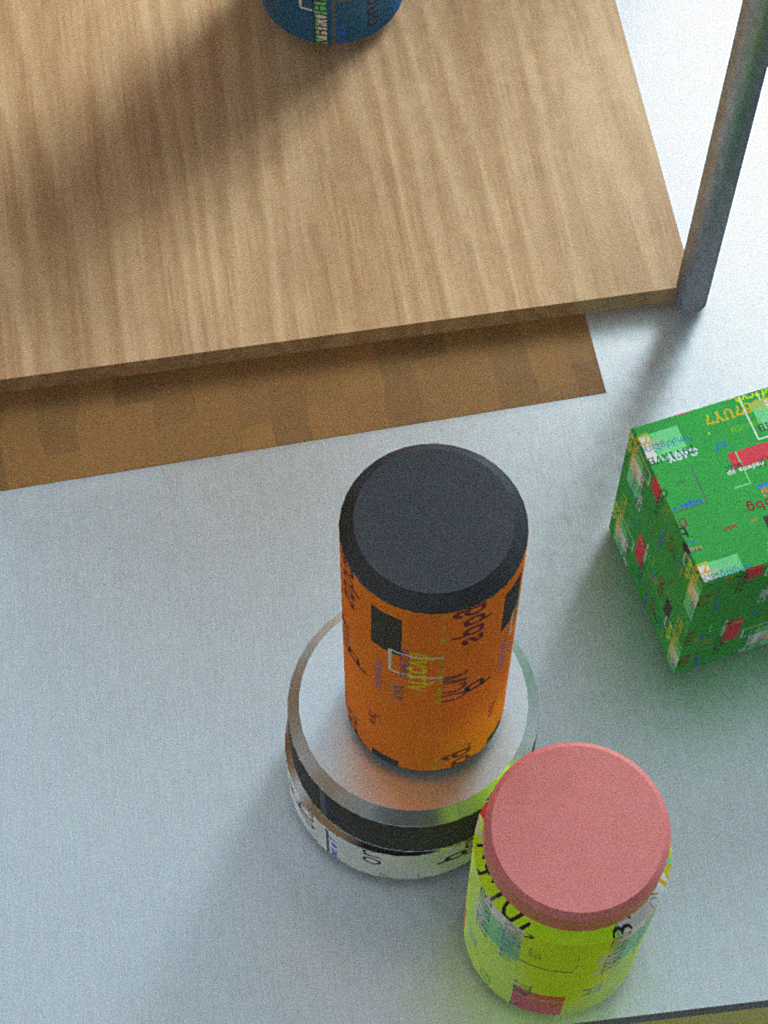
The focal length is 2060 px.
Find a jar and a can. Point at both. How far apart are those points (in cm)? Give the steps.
Jar: at (565, 877), depth ≈ 61.8 cm
Can: at (429, 602), depth ≈ 56.2 cm
Gap across the image ≈ 9.5 cm
Depth gap = 61.8 − 56.2 = 5.6 cm
Straight-line distance = √(gap across the image² + depth gap²) = √(9.5² + 5.6²) = 11.0 cm
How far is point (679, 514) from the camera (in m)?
0.713
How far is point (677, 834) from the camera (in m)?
0.743
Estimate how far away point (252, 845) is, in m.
0.740
